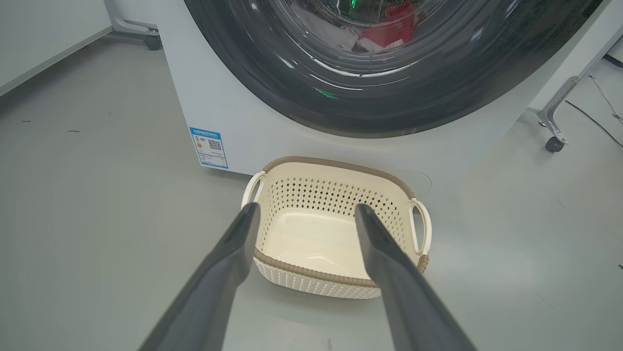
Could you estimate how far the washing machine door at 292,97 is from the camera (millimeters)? 362
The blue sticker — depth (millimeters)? 524
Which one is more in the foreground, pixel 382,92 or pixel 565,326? pixel 382,92
